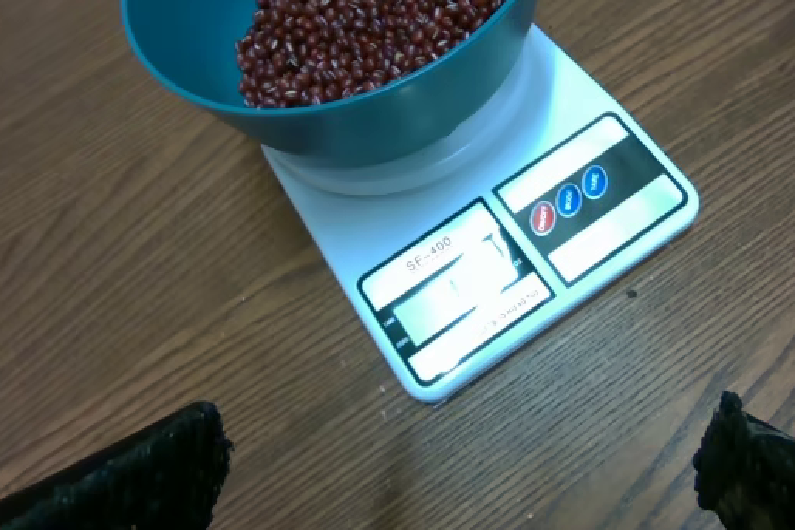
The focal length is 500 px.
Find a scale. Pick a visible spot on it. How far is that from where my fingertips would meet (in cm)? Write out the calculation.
Where the fingertips would meet: at (468, 432), depth: about 9.5 cm
Scale: at (474, 232), depth: about 22.3 cm
Ahead = object depth - fingertip depth = 22.3 - 9.5 = 12.8 cm
Right of the fingertips: about 0.1 cm
Down from the fingertips: about -4.4 cm
Distance = sqrt(ahead^2 + right^2 + down^2) = sqrt(12.8^2 + 0.1^2 + (-4.4)^2) = 13.5 cm
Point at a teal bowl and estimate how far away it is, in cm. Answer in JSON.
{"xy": [187, 13], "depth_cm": 21.7}
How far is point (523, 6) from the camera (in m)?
0.171
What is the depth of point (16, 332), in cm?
26.4
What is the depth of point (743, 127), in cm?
24.4
